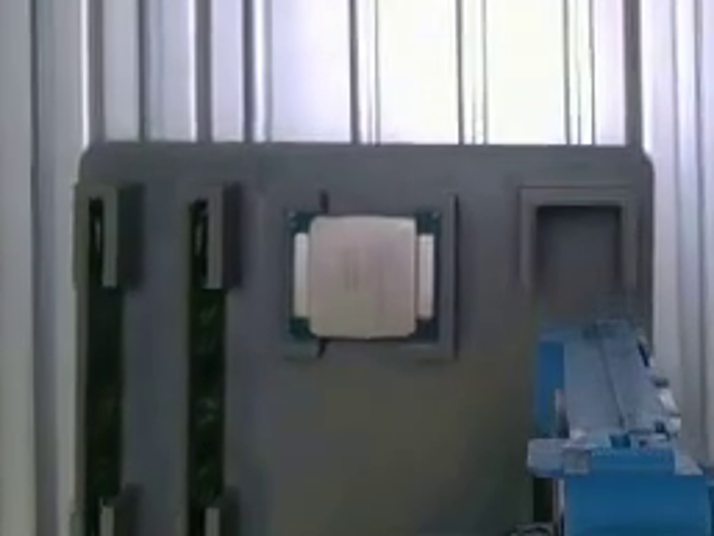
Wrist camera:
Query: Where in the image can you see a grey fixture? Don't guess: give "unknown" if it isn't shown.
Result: (x=368, y=401)
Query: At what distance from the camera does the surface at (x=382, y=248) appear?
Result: Approximately 38.3 cm
